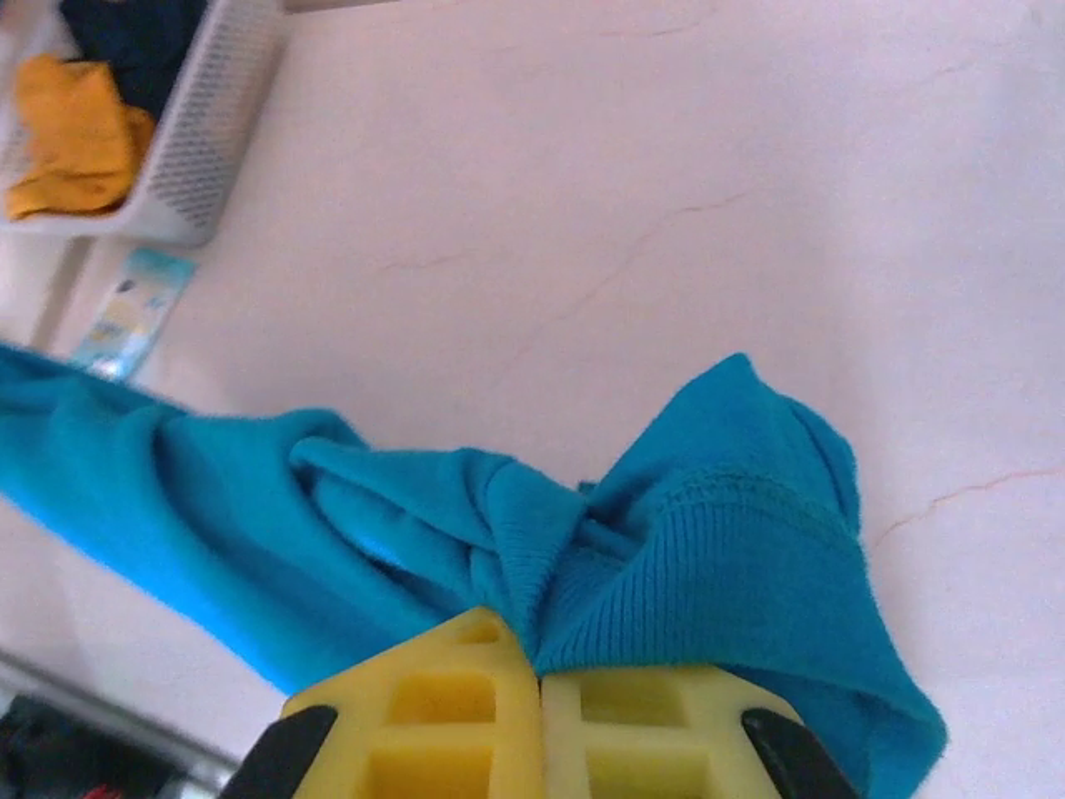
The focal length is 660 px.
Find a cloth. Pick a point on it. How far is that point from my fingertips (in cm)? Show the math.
Where the fingertips would meet: at (538, 633), depth ≈ 9.4 cm
Cloth: at (90, 140), depth ≈ 58.3 cm
Ahead = object depth − fingertip depth = 58.3 − 9.4 = 48.9 cm
Right of the fingertips ≈ -39.6 cm
Down from the fingertips ≈ -26.7 cm
Straight-line distance = √(ahead² + right² + down²) = √(48.9² + (-39.6)² + (-26.7)²) = 68.4 cm
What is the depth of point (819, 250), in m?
0.440
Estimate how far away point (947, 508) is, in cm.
37.5
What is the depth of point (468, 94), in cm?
58.7
